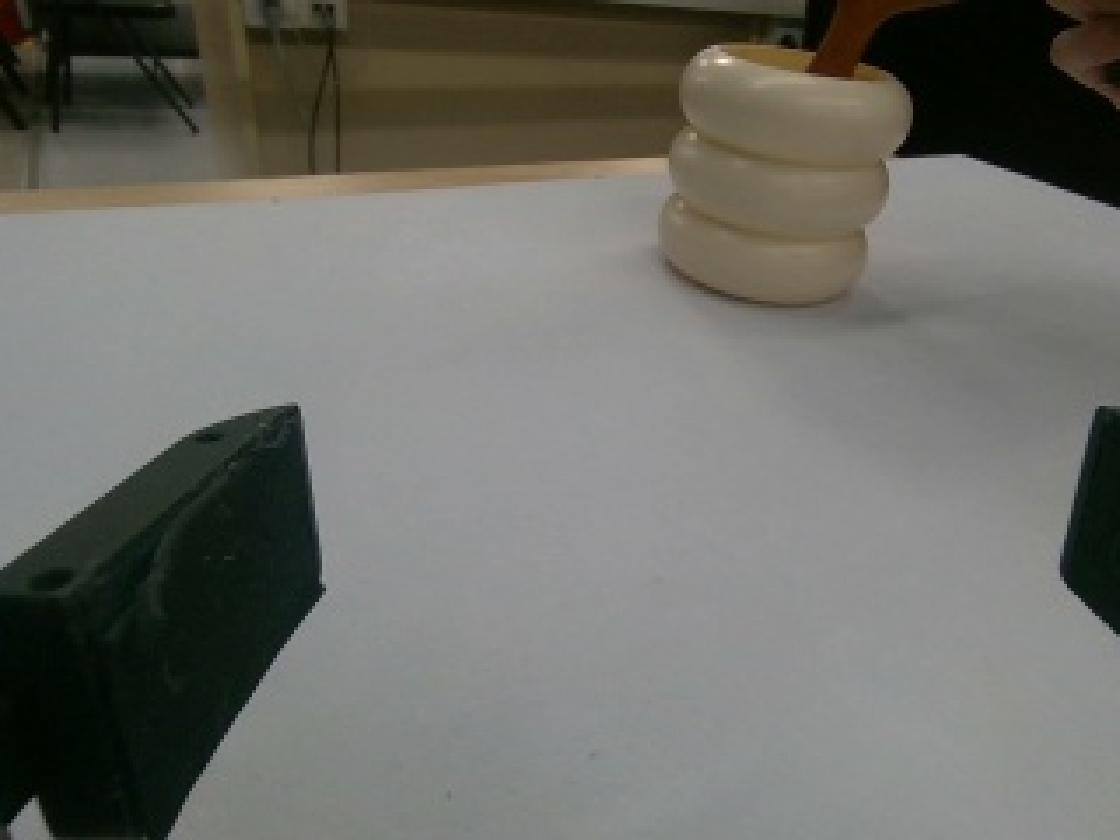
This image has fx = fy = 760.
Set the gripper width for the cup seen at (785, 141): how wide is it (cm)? about 9.9cm
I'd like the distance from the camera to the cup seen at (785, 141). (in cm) about 31.1cm
